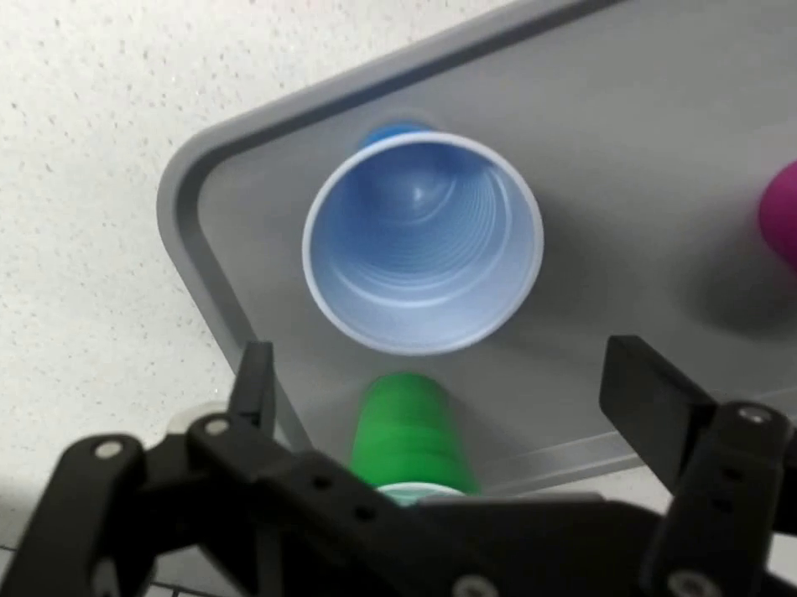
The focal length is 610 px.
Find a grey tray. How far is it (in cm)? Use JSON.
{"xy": [648, 103], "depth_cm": 31.9}
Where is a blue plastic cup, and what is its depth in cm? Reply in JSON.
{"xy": [424, 219], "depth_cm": 35.1}
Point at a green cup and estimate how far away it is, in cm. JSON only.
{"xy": [408, 459], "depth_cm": 31.6}
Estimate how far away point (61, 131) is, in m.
0.349
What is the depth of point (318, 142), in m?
0.339
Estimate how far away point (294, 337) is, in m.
0.400
